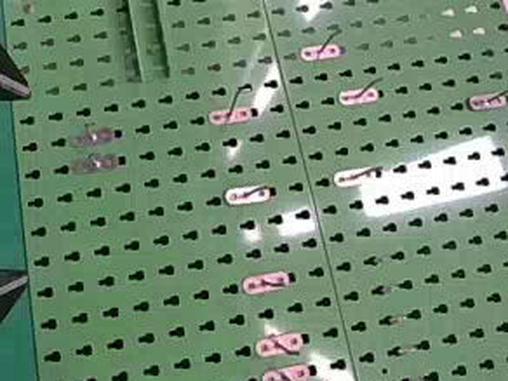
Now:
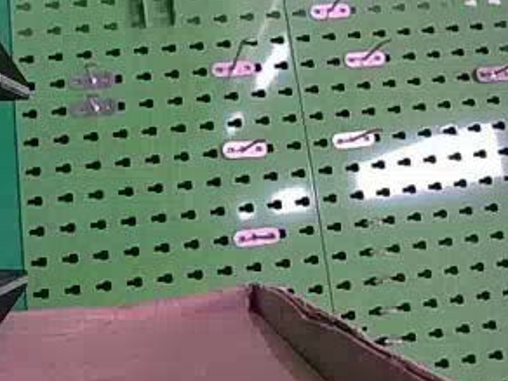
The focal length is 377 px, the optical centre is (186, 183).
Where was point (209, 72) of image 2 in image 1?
[207, 120]
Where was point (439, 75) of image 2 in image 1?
[433, 107]
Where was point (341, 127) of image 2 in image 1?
[342, 166]
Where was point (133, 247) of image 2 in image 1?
[142, 302]
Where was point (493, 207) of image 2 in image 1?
[502, 235]
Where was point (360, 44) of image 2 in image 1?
[353, 82]
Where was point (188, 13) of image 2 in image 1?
[182, 64]
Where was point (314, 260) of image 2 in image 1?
[326, 302]
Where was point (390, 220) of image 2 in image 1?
[399, 255]
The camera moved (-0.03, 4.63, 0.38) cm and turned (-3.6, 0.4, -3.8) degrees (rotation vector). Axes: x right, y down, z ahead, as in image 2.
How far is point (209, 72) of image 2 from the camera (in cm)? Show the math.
In image 1: (207, 120)
Lens distortion: small
Without the rotation = (207, 120) rotated by (3.6, -0.4, 3.8) degrees = (210, 97)
Parallax in y = 97 - 72 = 25 px
Pixels from centre = 97 - 183 = -86 px
Depth = (focal length × move down - pixels from centre × move ahead) / parallax = (377 × 4.63 - (-86) × 0.38) / 25 = (1745.51 - (-32.68)) / 25 = 1778.19 / 25 = 71.1 cm
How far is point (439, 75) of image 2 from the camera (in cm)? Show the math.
In image 1: (433, 107)
Lens distortion: small
Without the rotation = (433, 107) rotated by (3.6, -0.4, 3.8) degrees = (438, 99)
Parallax in y = 99 - 75 = 24 px
Pixels from centre = 99 - 183 = -84 px
Depth = (focal length × move down - pixels from centre × move ahead) / parallax = (377 × 4.63 - (-84) × 0.38) / 24 = (1745.51 - (-31.92)) / 24 = 1777.43 / 24 = 74.1 cm
